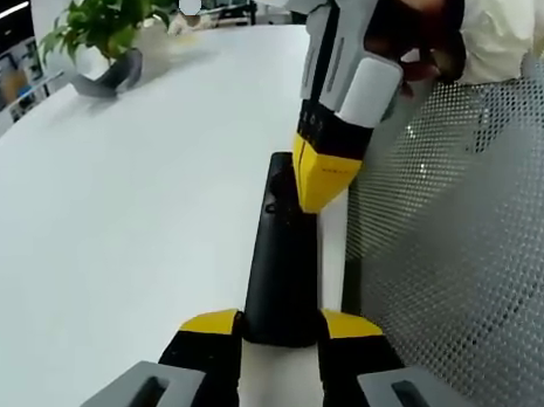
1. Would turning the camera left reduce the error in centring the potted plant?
Yes.
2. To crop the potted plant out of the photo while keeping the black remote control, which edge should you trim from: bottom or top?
Top.
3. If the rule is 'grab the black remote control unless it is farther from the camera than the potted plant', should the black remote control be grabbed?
Yes.
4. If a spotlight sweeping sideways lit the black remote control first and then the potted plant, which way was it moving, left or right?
Left.
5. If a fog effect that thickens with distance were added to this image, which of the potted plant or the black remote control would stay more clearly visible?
The black remote control.
